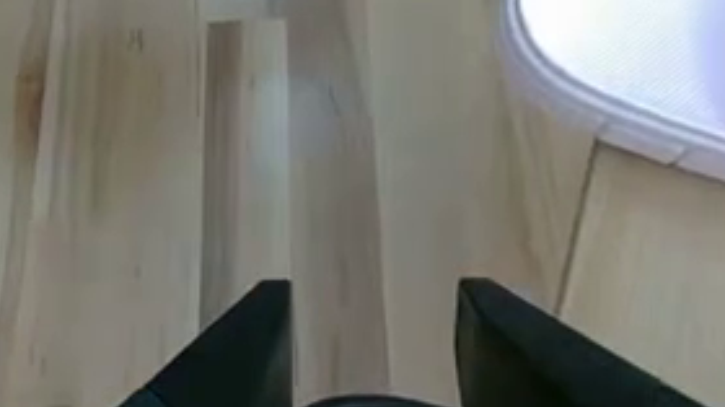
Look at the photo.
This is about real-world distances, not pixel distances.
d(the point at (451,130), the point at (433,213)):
2 inches
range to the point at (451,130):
17 inches
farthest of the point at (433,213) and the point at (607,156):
the point at (433,213)
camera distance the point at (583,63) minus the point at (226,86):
-7 inches
